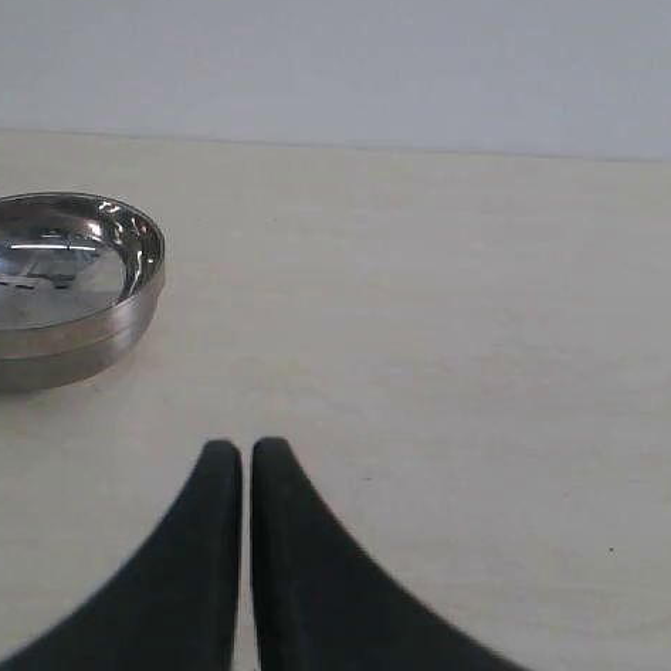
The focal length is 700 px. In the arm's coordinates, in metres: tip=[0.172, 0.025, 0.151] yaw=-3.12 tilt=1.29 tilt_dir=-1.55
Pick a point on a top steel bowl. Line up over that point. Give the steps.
Top steel bowl: pixel (31, 288)
Spot straight below the gripper: below the picture
Error right in the picture ≈ -0.131 m
Error up in the picture ≈ 0.276 m
Picture right, in the arm's axes = (cos(yaw), sin(yaw)) = (cos(-3.12), sin(-3.12)) = (-1.000, -0.022)
Picture up, in the arm's axes = (-sin(yaw), cos(yaw)) = (0.022, -1.000)
Move = error right × picture right + error up × picture up = -0.131 × (-1.000, -0.022) + 0.276 × (0.022, -1.000) = (0.137, -0.273) m
Goal = tip + move = (0.172, 0.025) + (0.137, -0.273) = (0.309, -0.248) m
Length of the move = √(0.137² + (-0.273)²) = 0.305 m
Already lined up (within 0.02 m)? 0.305 ≥ 0.02, so no
